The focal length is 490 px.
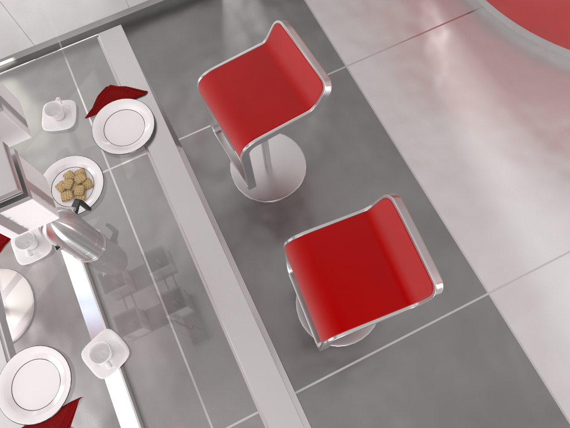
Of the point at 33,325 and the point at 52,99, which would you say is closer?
the point at 33,325

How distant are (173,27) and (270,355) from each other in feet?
7.71

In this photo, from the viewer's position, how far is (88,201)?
1599 mm

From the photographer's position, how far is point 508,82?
2.85 meters

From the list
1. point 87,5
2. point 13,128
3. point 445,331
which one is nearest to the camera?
point 13,128

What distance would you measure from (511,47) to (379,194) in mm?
1249

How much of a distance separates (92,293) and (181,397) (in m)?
0.42

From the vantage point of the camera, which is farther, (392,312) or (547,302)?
(547,302)

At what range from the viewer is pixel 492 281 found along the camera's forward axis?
248 cm

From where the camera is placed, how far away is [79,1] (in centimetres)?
281

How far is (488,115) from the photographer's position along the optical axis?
2786 mm

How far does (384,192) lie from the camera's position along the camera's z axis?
2.66 meters

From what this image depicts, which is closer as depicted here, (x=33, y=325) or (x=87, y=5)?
(x=33, y=325)

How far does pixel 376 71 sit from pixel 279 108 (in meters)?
1.14

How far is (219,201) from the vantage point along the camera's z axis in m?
2.67

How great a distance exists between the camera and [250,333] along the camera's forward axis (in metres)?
1.46

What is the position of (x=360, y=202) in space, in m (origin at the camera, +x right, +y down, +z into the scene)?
(0.40, -0.06, 2.64)

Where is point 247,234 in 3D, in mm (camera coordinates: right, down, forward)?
(-198, 107, 2603)

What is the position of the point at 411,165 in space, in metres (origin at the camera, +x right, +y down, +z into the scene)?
(0.69, -0.26, 2.70)

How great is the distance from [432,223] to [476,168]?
1.34ft

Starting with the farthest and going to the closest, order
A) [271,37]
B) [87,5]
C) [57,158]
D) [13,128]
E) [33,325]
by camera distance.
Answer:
[87,5] > [271,37] > [57,158] > [33,325] > [13,128]

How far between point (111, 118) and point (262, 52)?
725mm

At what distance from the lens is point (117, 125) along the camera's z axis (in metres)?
1.70
